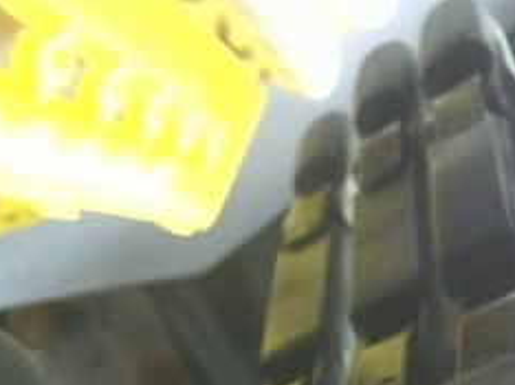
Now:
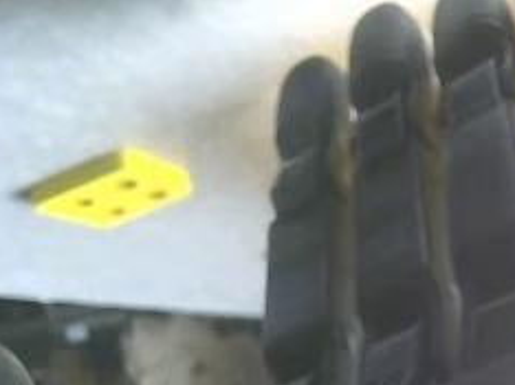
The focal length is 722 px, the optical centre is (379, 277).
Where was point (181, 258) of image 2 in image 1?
out of view
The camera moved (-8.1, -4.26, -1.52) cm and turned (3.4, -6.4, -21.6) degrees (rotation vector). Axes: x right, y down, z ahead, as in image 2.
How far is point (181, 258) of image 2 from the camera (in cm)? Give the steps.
In image 1: out of view, so can't triangulate
Estimated depth ≈ 34.3 cm
